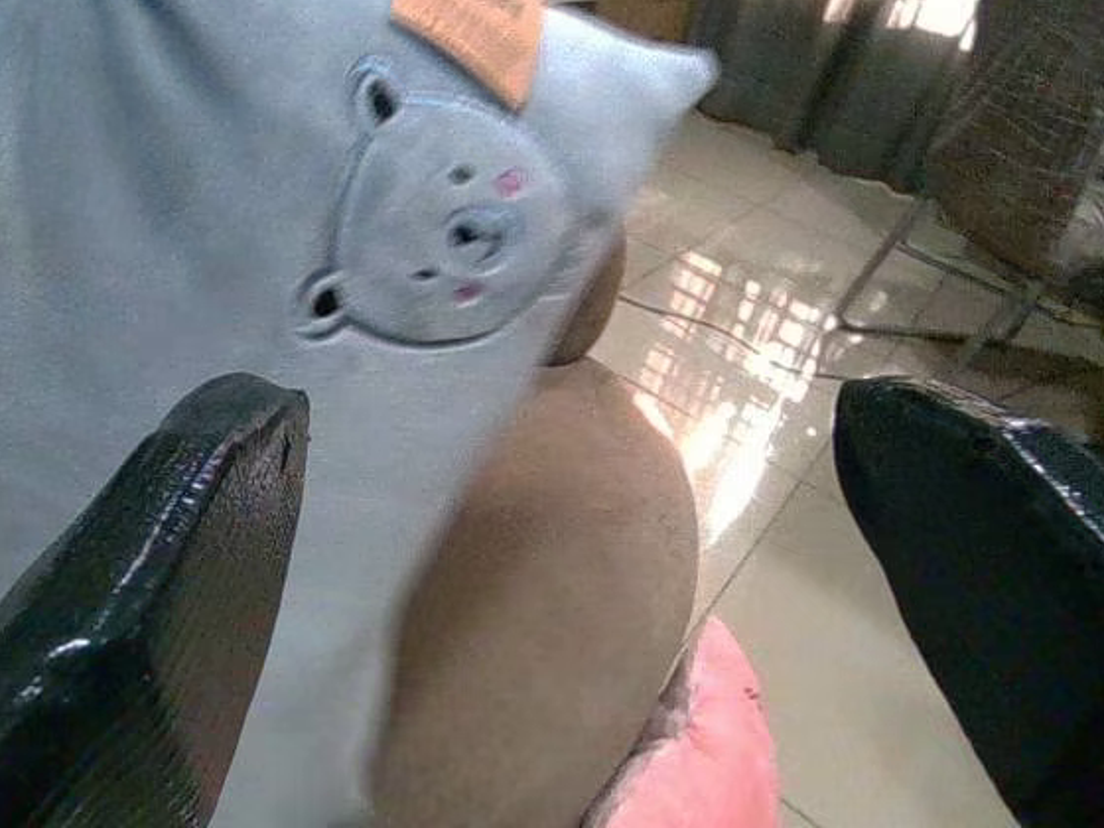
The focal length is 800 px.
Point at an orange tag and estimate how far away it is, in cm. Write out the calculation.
Location: (480, 14)
Endpoints: (393, 8), (537, 48)
Size in the image = sqrt((537 - 393)^2 + (48 - 8)^2) = 149 px
Actual size ≈ 4.8 cm
Distance = focal length * actual size / size in the image = 800 * 4.8 / 149 = 25.8 cm
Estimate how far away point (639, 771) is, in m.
0.538
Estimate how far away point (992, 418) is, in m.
0.080
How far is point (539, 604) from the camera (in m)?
0.572
